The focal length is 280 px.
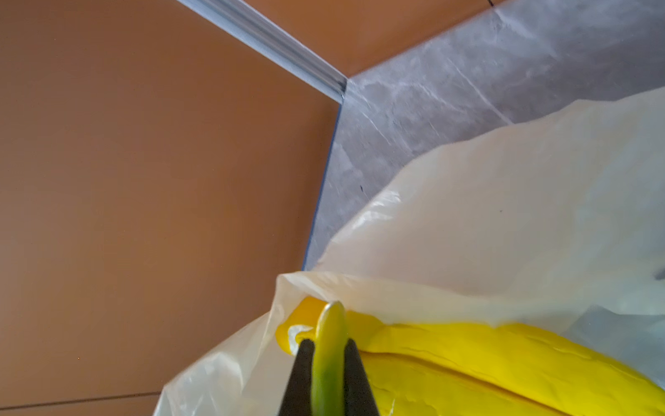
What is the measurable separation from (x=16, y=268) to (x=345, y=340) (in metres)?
0.514

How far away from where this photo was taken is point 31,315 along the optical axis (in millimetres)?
387

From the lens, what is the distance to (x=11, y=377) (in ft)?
1.250

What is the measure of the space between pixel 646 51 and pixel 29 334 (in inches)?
29.52

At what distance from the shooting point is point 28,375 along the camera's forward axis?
390 mm

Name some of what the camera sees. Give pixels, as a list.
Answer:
- plastic bag [550,210]

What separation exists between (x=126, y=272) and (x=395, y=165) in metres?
0.448

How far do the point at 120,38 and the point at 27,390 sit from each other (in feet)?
1.587

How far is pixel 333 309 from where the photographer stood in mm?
86

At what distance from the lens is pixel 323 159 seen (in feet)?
2.120

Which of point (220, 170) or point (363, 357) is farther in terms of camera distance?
point (220, 170)

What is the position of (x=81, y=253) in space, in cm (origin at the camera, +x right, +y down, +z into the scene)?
(-36.6, 6.2, 41.3)

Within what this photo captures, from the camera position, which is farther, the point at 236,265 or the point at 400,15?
the point at 236,265

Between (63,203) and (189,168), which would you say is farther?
(189,168)

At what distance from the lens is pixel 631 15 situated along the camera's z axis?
0.244m

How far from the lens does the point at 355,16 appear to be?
0.460 m

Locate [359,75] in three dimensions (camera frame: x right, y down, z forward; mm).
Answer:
(55, -257, 568)

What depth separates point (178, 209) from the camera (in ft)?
1.578
